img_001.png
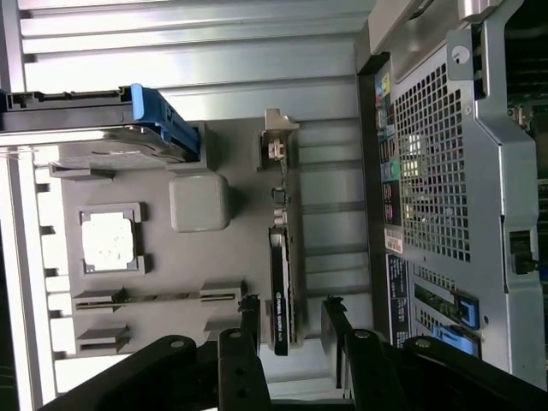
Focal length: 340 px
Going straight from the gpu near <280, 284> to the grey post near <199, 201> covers 9.8cm.
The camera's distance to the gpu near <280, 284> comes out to 23.8cm.
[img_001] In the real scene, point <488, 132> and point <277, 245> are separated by 14.1cm, point to point.
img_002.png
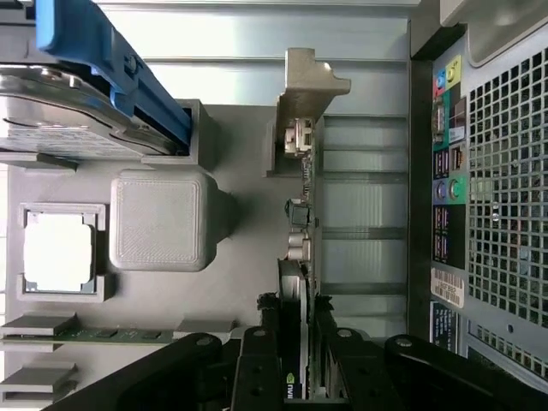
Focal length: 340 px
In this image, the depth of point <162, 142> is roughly 17.2cm.
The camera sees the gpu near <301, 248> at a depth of 15.3cm.
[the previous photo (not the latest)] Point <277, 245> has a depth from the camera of 23.8cm.
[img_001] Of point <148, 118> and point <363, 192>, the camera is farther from point <363, 192>.
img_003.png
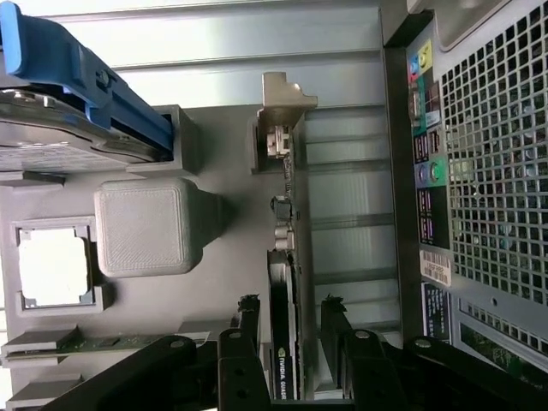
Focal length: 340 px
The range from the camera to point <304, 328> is 24.0cm.
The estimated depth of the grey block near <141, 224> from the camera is 9.7cm.
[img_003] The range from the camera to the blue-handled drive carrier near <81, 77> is 9.2cm.
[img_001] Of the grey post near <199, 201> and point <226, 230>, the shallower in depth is the grey post near <199, 201>.
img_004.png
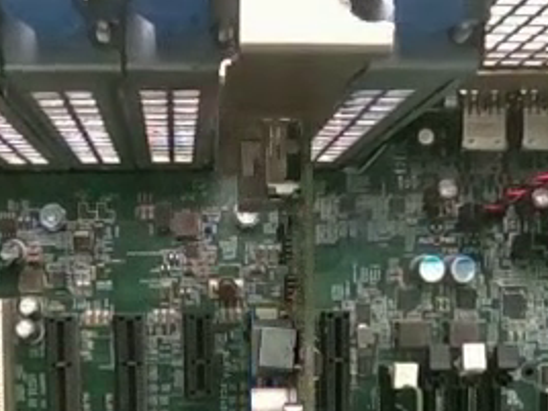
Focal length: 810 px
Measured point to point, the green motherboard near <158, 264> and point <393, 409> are 8.3cm apart.
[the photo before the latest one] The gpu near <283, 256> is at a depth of 16.8cm.
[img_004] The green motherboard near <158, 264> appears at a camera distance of 24.3cm.
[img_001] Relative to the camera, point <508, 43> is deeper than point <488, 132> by 14.0cm.
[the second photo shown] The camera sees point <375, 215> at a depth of 23.9cm.
